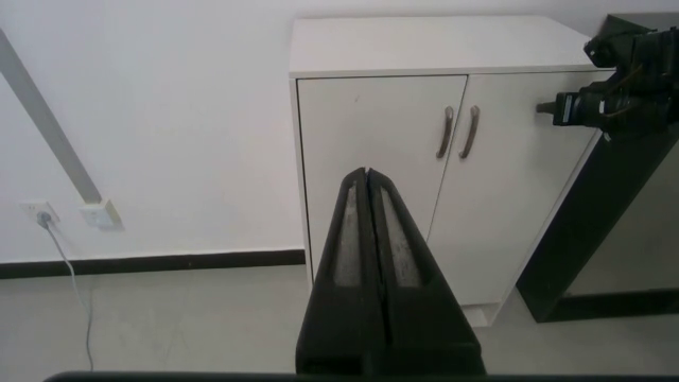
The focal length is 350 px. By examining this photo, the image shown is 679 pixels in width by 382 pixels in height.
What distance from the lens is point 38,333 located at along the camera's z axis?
105.9cm

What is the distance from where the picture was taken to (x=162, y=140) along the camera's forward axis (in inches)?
34.87

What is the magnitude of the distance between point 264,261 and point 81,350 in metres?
0.58

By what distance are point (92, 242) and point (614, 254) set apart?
4.983 ft

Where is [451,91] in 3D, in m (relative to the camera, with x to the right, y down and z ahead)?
(0.176, -0.163, 0.542)

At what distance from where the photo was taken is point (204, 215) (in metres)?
1.07

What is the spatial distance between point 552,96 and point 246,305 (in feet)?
3.27

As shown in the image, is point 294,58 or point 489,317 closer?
point 294,58

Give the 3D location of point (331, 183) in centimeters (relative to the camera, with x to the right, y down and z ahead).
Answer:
(-1.3, -2.4, 63.2)

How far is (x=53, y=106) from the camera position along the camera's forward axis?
810 mm

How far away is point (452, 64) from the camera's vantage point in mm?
524

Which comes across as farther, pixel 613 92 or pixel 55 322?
pixel 55 322

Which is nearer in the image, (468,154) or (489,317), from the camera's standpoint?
(468,154)

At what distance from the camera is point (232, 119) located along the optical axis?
2.822 ft

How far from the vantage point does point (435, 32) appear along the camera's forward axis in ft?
2.12

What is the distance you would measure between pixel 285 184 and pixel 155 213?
410 millimetres

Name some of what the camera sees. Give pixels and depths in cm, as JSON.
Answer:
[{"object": "cabinet", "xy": [424, 42], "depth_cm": 59.7}]

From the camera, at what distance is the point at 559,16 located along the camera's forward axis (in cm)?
77.2
